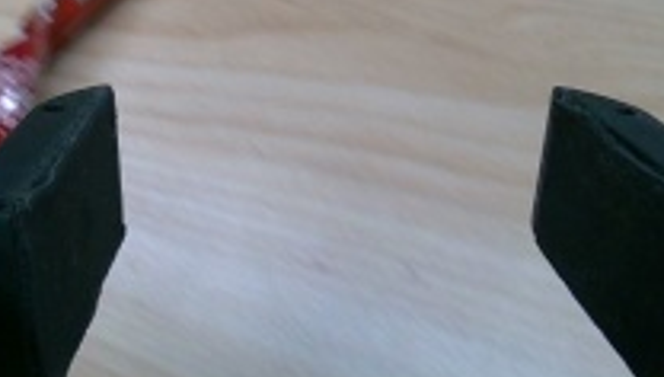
1. The spot at column 483, row 39 or the spot at column 215, row 241, which one's closer?
Depth-wise, of the spot at column 215, row 241 and the spot at column 483, row 39, the nearer is the spot at column 215, row 241.
2. From where the camera sits, does the spot at column 14, row 14 lie nearer than the spot at column 438, row 279?
no
3. Need depth of the spot at column 502, row 43 from the camera. (in cm) A rough figure will do.
The distance between the camera and the spot at column 502, row 43 comes out to 21 centimeters.
